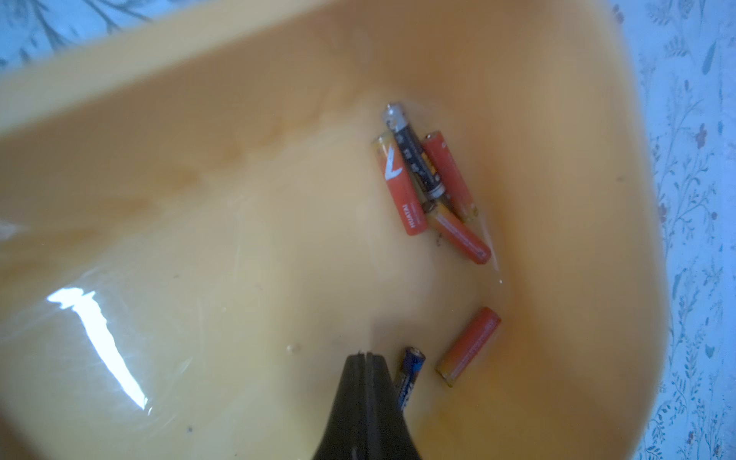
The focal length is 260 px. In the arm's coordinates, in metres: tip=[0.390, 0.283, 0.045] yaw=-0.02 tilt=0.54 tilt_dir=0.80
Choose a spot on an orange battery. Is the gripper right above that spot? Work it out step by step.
Orange battery: at (397, 178)
Where the gripper would land: (348, 342)
Error right in the image: about 0.018 m
Error up in the image: about 0.068 m
Image right, in the arm's axes = (cos(yaw), sin(yaw)) = (cos(-0.02), sin(-0.02)) = (1.000, -0.020)
Image up, in the arm's axes = (-sin(yaw), cos(yaw)) = (0.020, 1.000)
Move = error right * image right + error up * image up = 0.018 * (1.000, -0.020) + 0.068 * (0.020, 1.000) = (0.019, 0.068) m
Goal = tip + move = (0.390, 0.283) + (0.019, 0.068) = (0.409, 0.351) m
Length of the move = sqrt(0.019^2 + 0.068^2) = 0.071 m
Lined up (within 0.02 m)? 0.071 >= 0.02, so no
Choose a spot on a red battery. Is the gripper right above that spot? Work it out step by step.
Red battery: at (479, 331)
Where the gripper would land: (348, 342)
Error right in the image: about 0.069 m
Error up in the image: about -0.003 m
Image right, in the arm's axes = (cos(yaw), sin(yaw)) = (cos(-0.02), sin(-0.02)) = (1.000, -0.020)
Image up, in the arm's axes = (-sin(yaw), cos(yaw)) = (0.020, 1.000)
Move = error right * image right + error up * image up = 0.069 * (1.000, -0.020) + (-0.003) * (0.020, 1.000) = (0.069, -0.004) m
Goal = tip + move = (0.390, 0.283) + (0.069, -0.004) = (0.459, 0.279) m
Length of the move = sqrt(0.069^2 + (-0.004)^2) = 0.069 m
Lined up (within 0.02 m)? 0.069 >= 0.02, so no
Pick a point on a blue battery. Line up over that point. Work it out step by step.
Blue battery: at (412, 361)
Where the gripper would land: (348, 342)
Error right in the image: about 0.031 m
Error up in the image: about -0.012 m
Image right, in the arm's axes = (cos(yaw), sin(yaw)) = (cos(-0.02), sin(-0.02)) = (1.000, -0.020)
Image up, in the arm's axes = (-sin(yaw), cos(yaw)) = (0.020, 1.000)
Move = error right * image right + error up * image up = 0.031 * (1.000, -0.020) + (-0.012) * (0.020, 1.000) = (0.031, -0.013) m
Goal = tip + move = (0.390, 0.283) + (0.031, -0.013) = (0.421, 0.270) m
Length of the move = sqrt(0.031^2 + (-0.013)^2) = 0.034 m
Lined up already (within 0.02 m)? 0.034 >= 0.02, so no
